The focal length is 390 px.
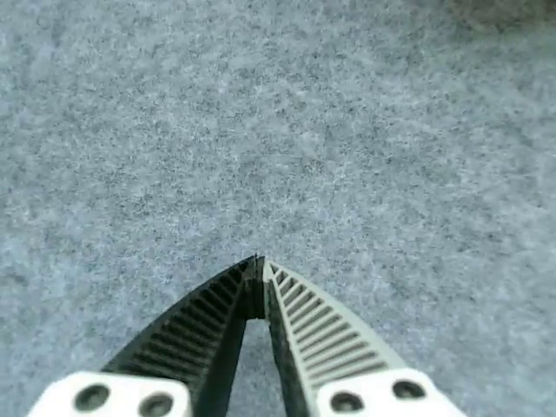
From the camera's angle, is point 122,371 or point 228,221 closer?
point 122,371

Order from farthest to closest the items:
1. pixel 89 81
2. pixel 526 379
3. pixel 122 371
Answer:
pixel 89 81, pixel 526 379, pixel 122 371

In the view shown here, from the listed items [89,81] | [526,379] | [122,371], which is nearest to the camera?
[122,371]

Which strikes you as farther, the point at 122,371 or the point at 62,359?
the point at 62,359

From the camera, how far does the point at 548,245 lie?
0.124m

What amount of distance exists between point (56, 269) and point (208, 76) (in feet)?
0.283

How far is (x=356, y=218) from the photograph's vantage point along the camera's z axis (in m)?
0.130

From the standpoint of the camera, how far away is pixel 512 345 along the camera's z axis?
0.123 metres

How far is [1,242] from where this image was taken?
0.142m

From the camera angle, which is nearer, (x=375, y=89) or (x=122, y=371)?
(x=122, y=371)

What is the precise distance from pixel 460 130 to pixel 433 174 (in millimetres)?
17

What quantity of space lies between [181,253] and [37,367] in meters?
0.064

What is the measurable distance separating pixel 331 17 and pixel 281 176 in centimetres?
5.8

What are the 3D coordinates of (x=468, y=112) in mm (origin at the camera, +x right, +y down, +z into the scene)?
(63, -31, 129)

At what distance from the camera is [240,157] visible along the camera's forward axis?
135 mm

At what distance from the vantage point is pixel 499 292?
0.124 m

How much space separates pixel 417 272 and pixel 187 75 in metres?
0.103

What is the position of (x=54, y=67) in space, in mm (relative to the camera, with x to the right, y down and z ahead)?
(-82, -52, 145)

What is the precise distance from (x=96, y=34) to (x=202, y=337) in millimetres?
118

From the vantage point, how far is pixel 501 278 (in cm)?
12.4

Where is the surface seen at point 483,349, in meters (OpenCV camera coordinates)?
(0.065, 0.044, 0.123)

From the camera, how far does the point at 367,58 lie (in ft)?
0.439

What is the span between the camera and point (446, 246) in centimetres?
12.7
